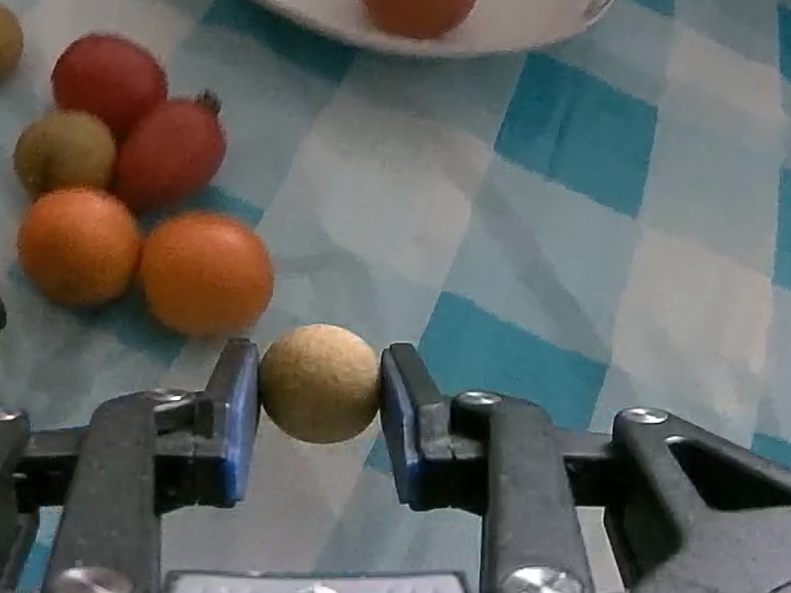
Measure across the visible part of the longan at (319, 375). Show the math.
Physical size ≈ 2.3 cm
Edges: (319, 324), (319, 444)
Size in pixels = 444 - 324 = 120 px
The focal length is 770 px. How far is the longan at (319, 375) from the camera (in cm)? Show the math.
Depth = focal length * physical size / size in pixels = 770 * 2.3 / 120 = 14.8 cm
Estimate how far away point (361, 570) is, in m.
0.170
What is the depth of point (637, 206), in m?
0.243
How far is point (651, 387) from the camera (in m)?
0.206
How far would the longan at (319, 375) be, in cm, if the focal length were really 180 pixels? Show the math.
Depth = focal length * physical size / size in pixels = 180 * 2.3 / 120 = 3.4 cm
